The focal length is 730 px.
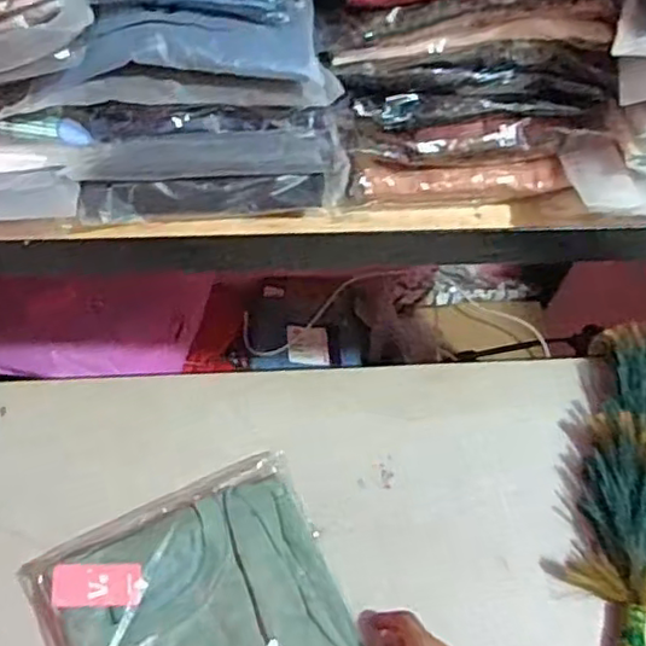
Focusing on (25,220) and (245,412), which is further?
(245,412)

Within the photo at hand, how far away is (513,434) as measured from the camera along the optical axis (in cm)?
82.1

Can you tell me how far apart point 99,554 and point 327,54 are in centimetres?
51.2

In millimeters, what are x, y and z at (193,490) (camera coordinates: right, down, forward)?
(-135, 173, 735)

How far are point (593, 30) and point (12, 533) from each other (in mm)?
726

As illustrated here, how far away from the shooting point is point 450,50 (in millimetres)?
689

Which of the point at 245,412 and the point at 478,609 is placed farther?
the point at 245,412

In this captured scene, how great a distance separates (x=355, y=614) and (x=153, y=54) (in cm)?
53.0

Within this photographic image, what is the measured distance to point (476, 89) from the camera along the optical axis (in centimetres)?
69.8

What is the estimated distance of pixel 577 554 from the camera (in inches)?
28.51

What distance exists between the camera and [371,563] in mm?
720

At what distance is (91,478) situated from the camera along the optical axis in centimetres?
75.6

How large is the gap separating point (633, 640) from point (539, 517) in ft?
0.432

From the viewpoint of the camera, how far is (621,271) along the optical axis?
1304 mm

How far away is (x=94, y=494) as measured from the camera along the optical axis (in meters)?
0.750

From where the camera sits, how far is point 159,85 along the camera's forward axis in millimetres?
626

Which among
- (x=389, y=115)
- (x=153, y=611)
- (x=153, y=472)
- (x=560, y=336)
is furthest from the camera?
(x=560, y=336)

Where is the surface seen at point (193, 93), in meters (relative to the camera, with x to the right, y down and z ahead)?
(-0.117, -0.203, 0.638)

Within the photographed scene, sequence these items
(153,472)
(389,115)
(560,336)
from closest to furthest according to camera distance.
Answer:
(389,115)
(153,472)
(560,336)

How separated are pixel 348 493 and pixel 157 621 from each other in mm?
231

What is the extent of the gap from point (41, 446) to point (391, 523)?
0.378 metres

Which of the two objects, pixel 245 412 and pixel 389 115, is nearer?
pixel 389 115

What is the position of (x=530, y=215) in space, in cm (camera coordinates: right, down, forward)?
(20.2, -10.7, 76.0)
